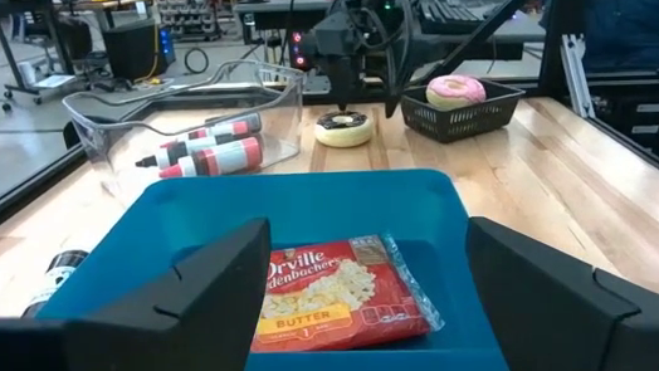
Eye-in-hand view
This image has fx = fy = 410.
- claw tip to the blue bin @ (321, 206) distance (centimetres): 24.8
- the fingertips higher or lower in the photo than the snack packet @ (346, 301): higher
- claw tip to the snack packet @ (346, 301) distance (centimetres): 18.7
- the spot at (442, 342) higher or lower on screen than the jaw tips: lower
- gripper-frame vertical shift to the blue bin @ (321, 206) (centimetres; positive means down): 10.4
